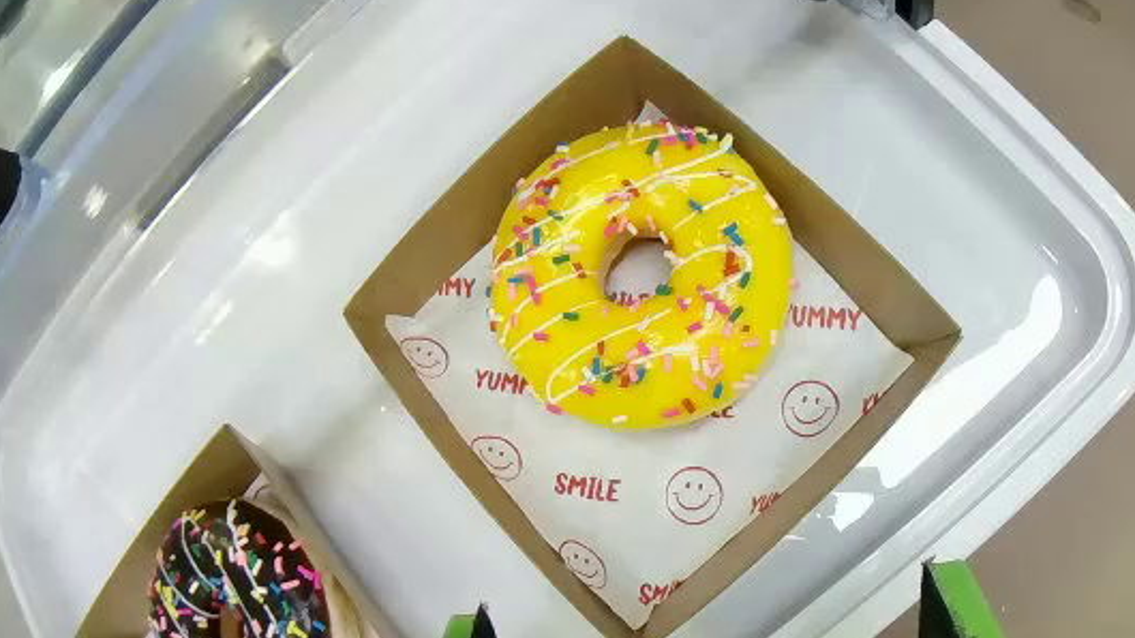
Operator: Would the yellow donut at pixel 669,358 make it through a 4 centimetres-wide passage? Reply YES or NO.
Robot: NO
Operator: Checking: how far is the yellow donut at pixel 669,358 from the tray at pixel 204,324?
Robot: A straight line from the yellow donut at pixel 669,358 to the tray at pixel 204,324 would be 21 centimetres long.
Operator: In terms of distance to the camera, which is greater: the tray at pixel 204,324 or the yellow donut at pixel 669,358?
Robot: Out of the tray at pixel 204,324 and the yellow donut at pixel 669,358, the one further from the camera is the tray.
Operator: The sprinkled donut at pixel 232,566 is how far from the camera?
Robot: The depth at the sprinkled donut at pixel 232,566 is 22 centimetres.
